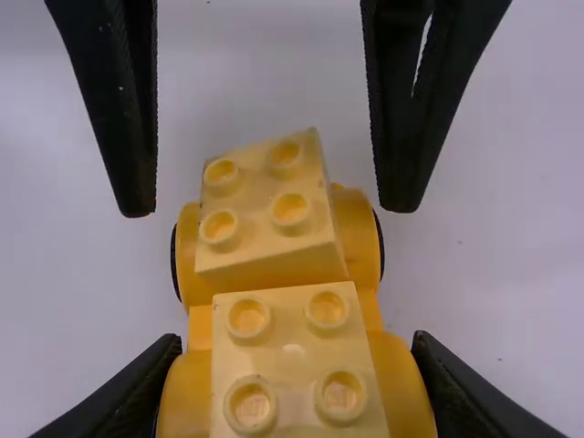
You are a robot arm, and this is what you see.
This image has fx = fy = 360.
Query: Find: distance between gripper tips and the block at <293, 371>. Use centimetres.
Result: 2.9
